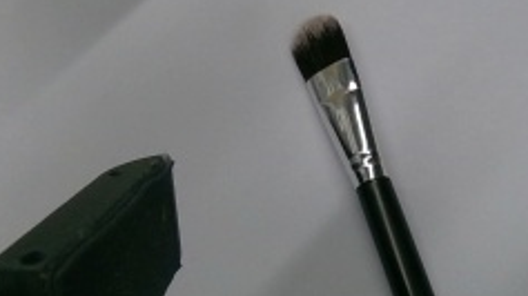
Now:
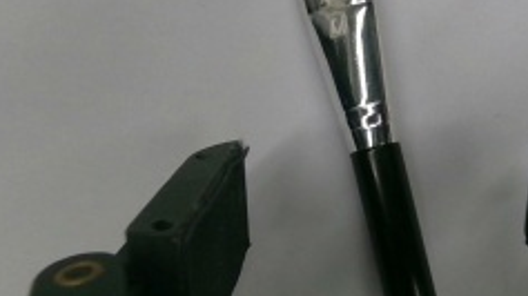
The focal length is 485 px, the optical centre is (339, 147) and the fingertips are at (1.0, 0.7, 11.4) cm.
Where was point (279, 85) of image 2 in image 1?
[300, 151]
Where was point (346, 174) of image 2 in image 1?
[353, 206]
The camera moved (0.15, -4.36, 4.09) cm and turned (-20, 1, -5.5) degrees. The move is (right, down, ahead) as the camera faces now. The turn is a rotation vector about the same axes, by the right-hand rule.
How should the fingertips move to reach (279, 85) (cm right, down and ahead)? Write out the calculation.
In image 1: (300, 151)
Lens distortion: small
With the camera's turn undone = (300, 151) rotated by (20, -1, 5.5) degrees = (297, -29)
Disparity in y = -29 − 85 = -114 px
Pixels from centre = -29 − 147 = -176 px
Depth = (focal length × move down − pixels from centre × move ahead) ÷ disparity = (485 × (-4.36) − (-176) × 4.09) ÷ (-114) = (-2114.6 − (-719.84)) ÷ (-114) = -1394.76 ÷ (-114) = 12.2 cm
Right of the camera = (x − centre x) × depth ÷ focal length = (279 − 339) × 12.2 ÷ 485 = -1.5 cm
Down from the camera = (y − centre y) × depth ÷ focal length = (85 − 147) × 12.2 ÷ 485 = -1.6 cm
From the fingertips = (right, down, depth) − fingertips = (-1.5, -1.6, 12.2) − (1.0, 0.7, 11.4) = (-2.5, -2.3, 0.8) cm
Between the fingers? no
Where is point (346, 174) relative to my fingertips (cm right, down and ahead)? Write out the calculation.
In image 1: (353, 206)
Lens distortion: small
With the camera's turn undone = (353, 206) rotated by (20, -1, 5.5) degrees = (347, 35)
Disparity in y = 35 − 174 = -139 px
Pixels from centre = 35 − 147 = -112 px
Depth = (focal length × move down − pixels from centre × move ahead) ÷ disparity = (485 × (-4.36) − (-112) × 4.09) ÷ (-139) = (-2114.6 − (-458.08)) ÷ (-139) = -1656.52 ÷ (-139) = 11.9 cm
Right of the camera = (x − centre x) × depth ÷ focal length = (346 − 339) × 11.9 ÷ 485 = 0.2 cm
Down from the camera = (y − centre y) × depth ÷ focal length = (174 − 147) × 11.9 ÷ 485 = 0.7 cm
From the fingertips = (right, down, depth) − fingertips = (0.2, 0.7, 11.9) − (1.0, 0.7, 11.4) = (-0.8, 0.0, 0.5) cm
Between the fingers? maybe
